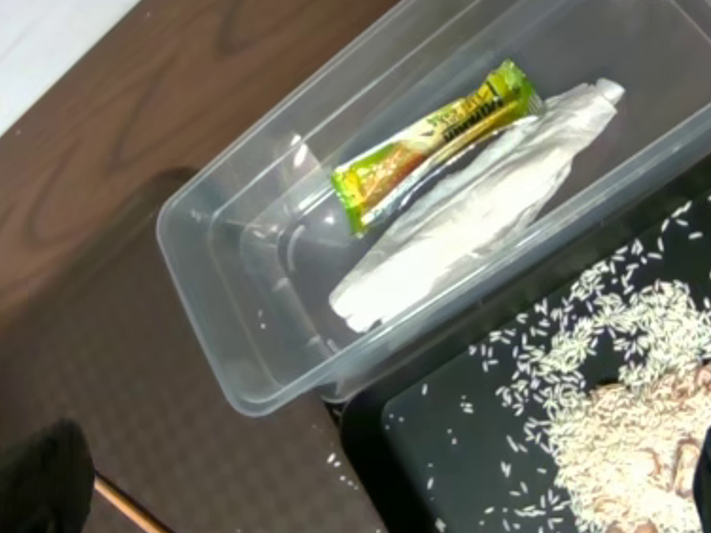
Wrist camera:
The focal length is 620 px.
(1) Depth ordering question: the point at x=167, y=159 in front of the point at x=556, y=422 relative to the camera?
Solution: nope
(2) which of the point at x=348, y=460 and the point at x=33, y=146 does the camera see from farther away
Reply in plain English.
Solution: I think the point at x=33, y=146.
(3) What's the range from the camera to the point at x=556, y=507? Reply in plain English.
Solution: The point at x=556, y=507 sits about 33.6 centimetres away.
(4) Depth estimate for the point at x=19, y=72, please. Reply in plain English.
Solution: About 51.1 centimetres.
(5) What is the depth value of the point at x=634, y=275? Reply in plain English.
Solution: The camera is 32.8 centimetres from the point at x=634, y=275.
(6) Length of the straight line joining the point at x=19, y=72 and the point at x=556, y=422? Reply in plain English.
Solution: It's about 49.0 centimetres.
